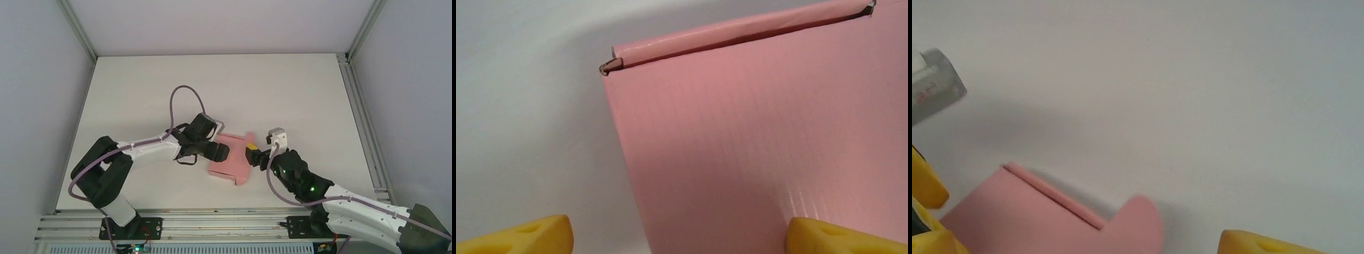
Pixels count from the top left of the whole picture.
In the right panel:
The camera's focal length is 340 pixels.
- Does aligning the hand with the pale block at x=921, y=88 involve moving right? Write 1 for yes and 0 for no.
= 0
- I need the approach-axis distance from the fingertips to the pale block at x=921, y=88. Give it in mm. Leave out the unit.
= 102
